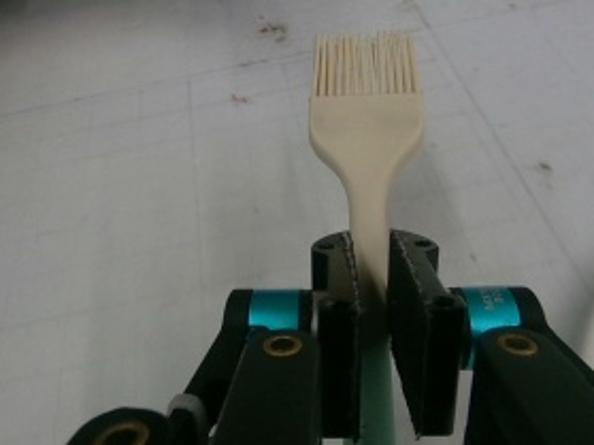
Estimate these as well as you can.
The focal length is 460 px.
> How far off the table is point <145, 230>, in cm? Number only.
0.0
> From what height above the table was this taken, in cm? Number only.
13.8
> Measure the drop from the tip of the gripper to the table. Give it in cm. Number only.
4.0
